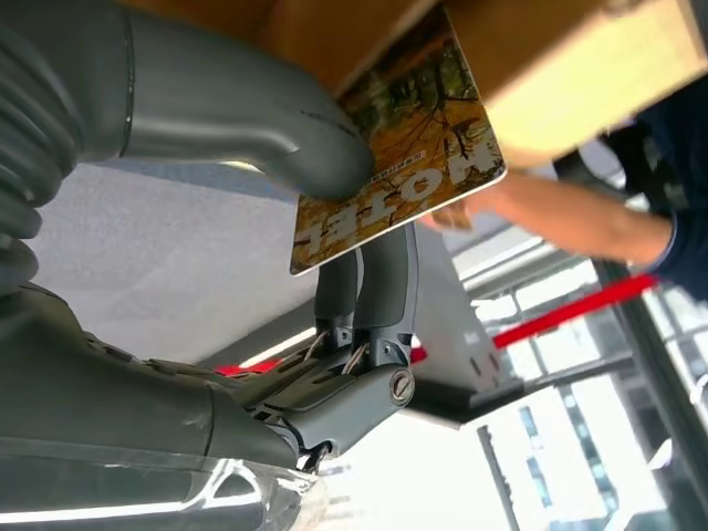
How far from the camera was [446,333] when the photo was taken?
1221 mm

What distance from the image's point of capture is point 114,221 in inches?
75.11

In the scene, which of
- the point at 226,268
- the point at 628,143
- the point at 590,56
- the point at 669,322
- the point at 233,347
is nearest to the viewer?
the point at 590,56

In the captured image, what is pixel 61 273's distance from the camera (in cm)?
222.1

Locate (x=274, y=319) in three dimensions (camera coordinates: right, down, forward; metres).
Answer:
(-0.651, 0.445, 3.945)

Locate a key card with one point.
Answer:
(397, 145)

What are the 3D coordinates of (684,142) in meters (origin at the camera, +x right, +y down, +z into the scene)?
(0.504, -0.188, 0.714)

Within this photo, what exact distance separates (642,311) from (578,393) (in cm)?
83.7

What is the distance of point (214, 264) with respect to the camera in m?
2.58

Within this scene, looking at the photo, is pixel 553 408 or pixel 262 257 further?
pixel 553 408

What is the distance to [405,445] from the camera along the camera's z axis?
3330 millimetres

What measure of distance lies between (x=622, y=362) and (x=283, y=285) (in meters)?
2.50

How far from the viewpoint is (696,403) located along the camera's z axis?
297.8 centimetres

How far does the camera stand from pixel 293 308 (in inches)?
150.77

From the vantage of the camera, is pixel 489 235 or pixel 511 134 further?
pixel 489 235

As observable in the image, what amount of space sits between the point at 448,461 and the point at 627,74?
3.59 metres

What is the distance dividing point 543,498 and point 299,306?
2453mm

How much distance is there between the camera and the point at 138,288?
2603mm
